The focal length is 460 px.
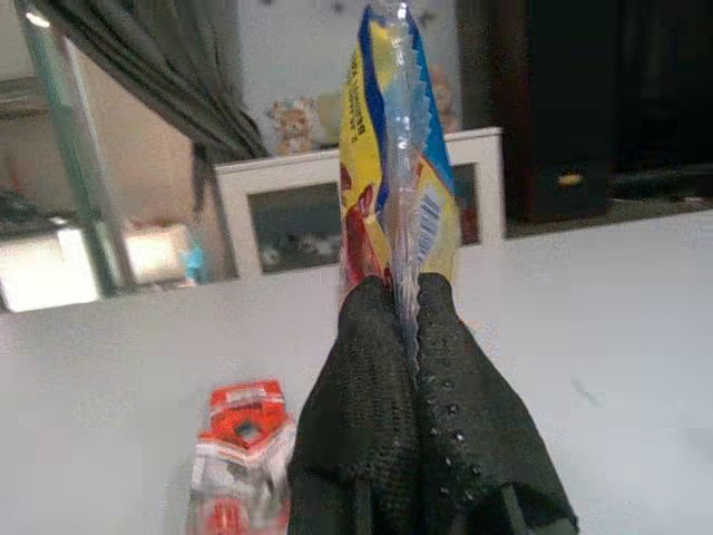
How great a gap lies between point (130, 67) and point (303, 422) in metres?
1.347

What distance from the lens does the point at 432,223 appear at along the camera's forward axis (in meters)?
0.117

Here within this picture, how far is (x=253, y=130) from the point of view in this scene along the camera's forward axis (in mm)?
1248

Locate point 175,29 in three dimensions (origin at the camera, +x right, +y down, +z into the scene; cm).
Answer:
(-47.0, -60.8, 114.2)

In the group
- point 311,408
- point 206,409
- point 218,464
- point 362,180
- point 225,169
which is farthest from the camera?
point 225,169

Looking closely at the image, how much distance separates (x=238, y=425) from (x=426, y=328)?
237 mm

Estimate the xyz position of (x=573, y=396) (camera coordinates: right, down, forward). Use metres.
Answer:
(0.139, 0.084, 0.295)

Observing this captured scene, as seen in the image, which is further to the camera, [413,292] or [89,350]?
[89,350]

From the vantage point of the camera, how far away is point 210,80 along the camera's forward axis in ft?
3.883

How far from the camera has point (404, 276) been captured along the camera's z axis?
0.291 ft

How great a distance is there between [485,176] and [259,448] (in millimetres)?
943

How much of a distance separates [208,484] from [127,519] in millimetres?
52

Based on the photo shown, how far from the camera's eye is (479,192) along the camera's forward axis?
108.1cm

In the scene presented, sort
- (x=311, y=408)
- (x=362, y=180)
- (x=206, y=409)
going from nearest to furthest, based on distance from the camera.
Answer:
(x=311, y=408) → (x=362, y=180) → (x=206, y=409)

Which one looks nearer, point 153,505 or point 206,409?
point 153,505

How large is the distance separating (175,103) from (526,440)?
1.331 m

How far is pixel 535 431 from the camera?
2.51 inches

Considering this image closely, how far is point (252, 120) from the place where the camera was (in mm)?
1250

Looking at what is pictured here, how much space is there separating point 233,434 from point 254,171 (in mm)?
832

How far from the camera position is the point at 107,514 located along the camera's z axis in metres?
0.248

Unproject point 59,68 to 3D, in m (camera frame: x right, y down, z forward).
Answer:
(-0.805, -0.536, 1.202)

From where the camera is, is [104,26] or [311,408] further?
[104,26]

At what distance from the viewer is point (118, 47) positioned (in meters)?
1.137
